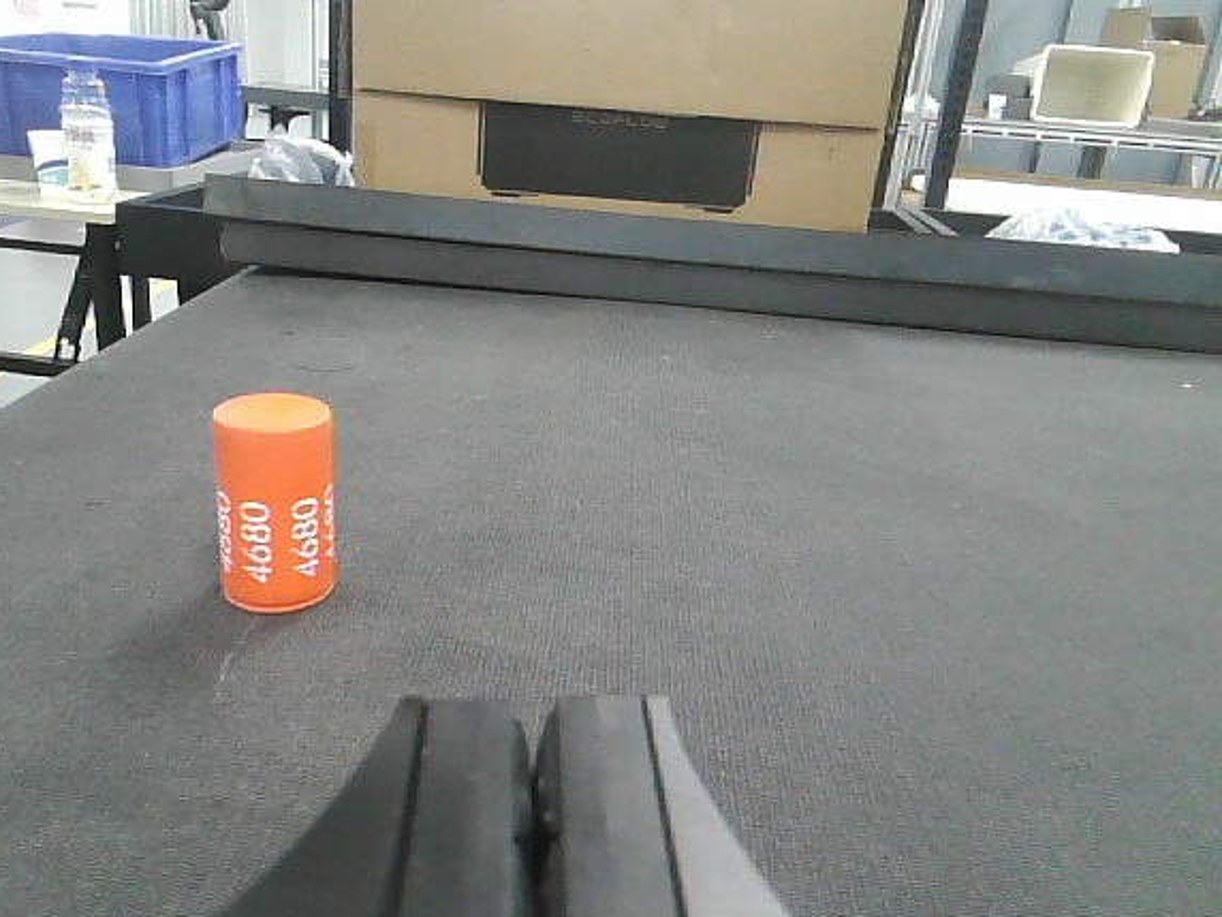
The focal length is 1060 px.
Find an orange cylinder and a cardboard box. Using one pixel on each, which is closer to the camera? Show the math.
Orange cylinder: at (274, 437), depth ≈ 39.6 cm
Cardboard box: at (802, 176), depth ≈ 92.3 cm
Compare the depths: 39.6 < 92.3
Closer: orange cylinder
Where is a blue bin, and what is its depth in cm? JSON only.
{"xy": [169, 86], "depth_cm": 153.8}
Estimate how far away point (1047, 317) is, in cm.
91.8
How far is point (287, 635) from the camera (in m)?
0.406
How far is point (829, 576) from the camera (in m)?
0.483
